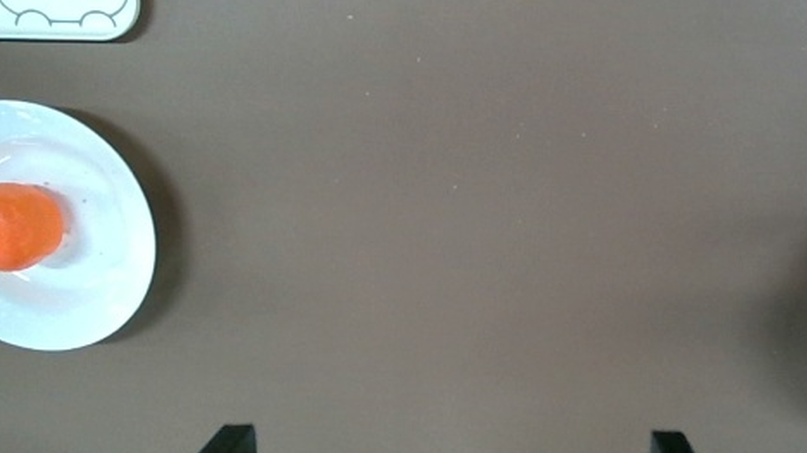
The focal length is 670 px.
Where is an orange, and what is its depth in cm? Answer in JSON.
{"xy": [9, 226], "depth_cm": 54.4}
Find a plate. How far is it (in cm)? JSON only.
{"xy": [68, 302], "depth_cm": 60.7}
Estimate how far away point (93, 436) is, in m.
0.66
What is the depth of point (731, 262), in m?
0.58
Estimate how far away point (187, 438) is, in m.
0.65
